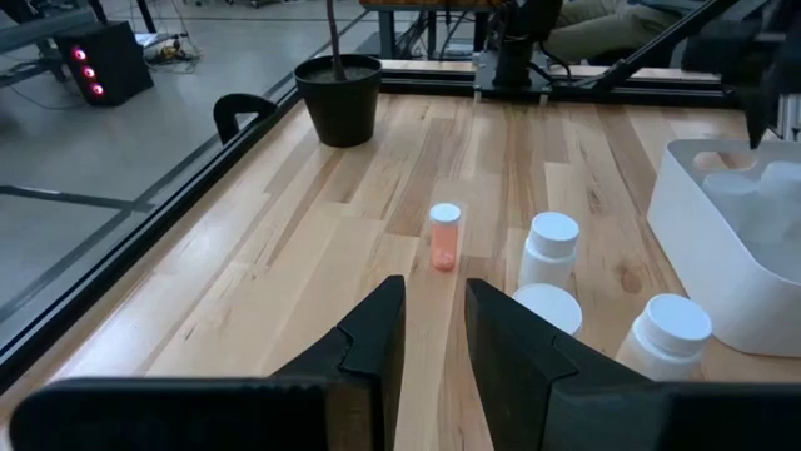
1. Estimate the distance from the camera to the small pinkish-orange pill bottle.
approximately 34.8 centimetres
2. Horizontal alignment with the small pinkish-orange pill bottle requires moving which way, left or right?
right
